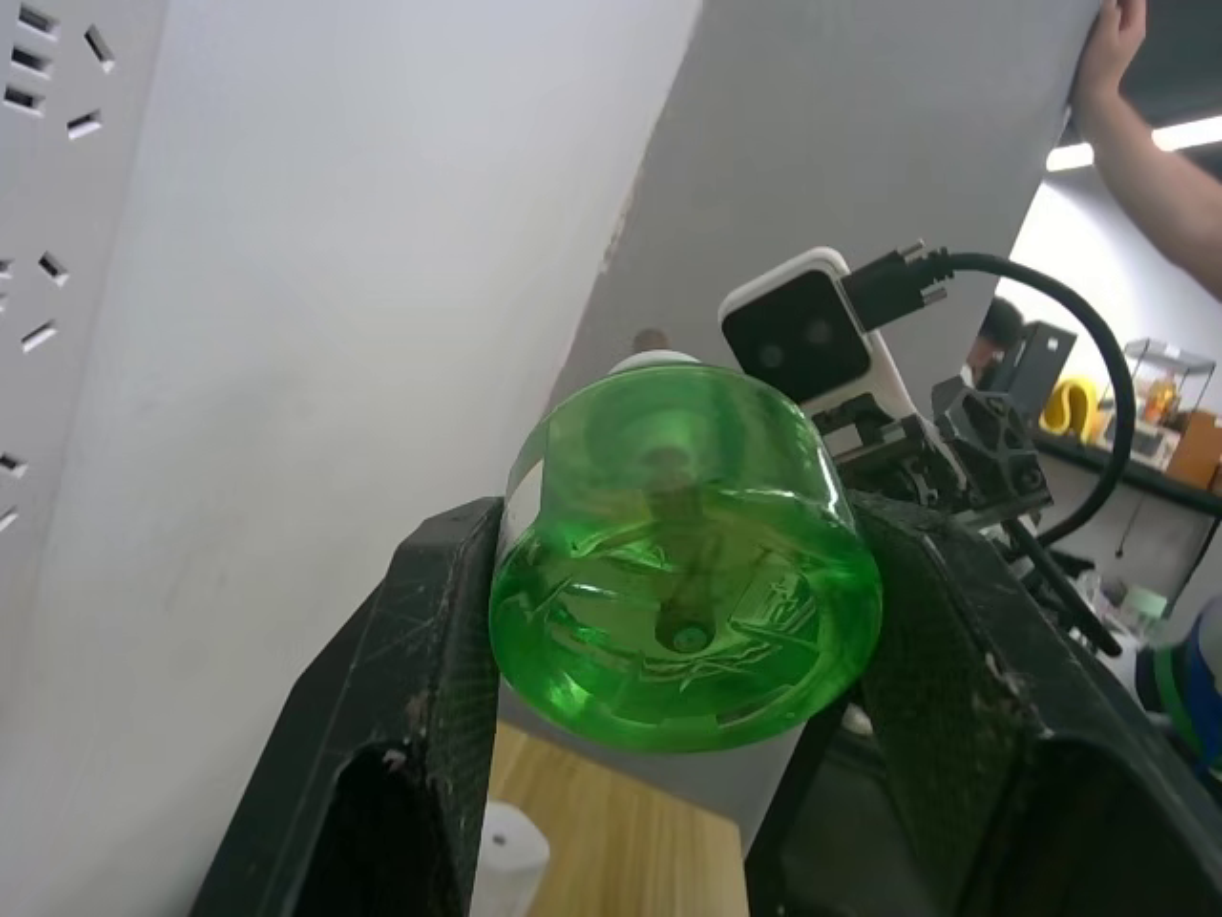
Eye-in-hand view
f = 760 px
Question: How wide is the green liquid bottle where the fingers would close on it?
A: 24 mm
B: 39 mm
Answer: B

